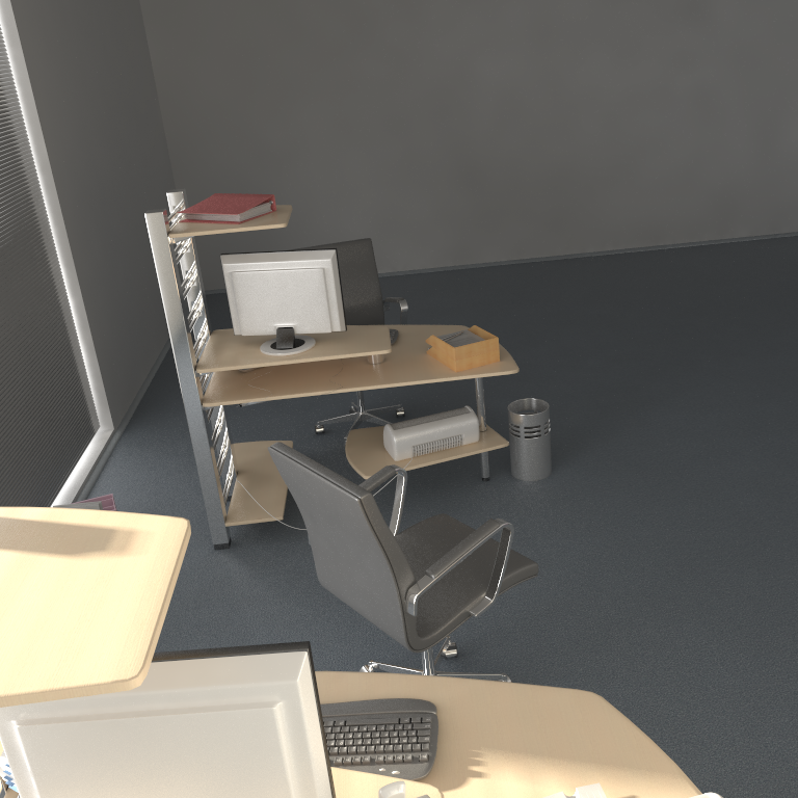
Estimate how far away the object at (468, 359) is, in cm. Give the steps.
Endpoints: (427, 354), (499, 351)
True size ≈ 33.3 cm
Size in the image = √((499 − 427)² + (354 − 351)²) = 72 px
Focal length ≈ 920 px
Distance from the camera = focal length × true size ÷ size in the image = 920 × 33.3 ÷ 72 = 425.5 cm
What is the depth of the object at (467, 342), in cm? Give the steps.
Endpoints: (426, 341), (499, 345)
True size ≈ 33.4 cm
Size in the image = √((499 − 426)² + (345 − 341)²) = 73 px
Distance from the camera = focal length × true size ÷ size in the image = 920 × 33.4 ÷ 73 = 420.9 cm
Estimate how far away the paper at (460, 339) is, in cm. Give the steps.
Endpoints: (438, 337), (482, 338)
True size ≈ 20.3 cm
Size in the image = √((482 − 438)² + (338 − 337)²) = 44 px
Distance from the camera = focal length × true size ÷ size in the image = 920 × 20.3 ÷ 44 = 424.5 cm
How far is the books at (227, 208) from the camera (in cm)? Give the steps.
Endpoints: (182, 210), (275, 210)
True size ≈ 39.7 cm
Size in the image = 275 − 182 = 93 px
Distance from the camera = focal length × true size ÷ size in the image = 920 × 39.7 ÷ 93 = 392.7 cm
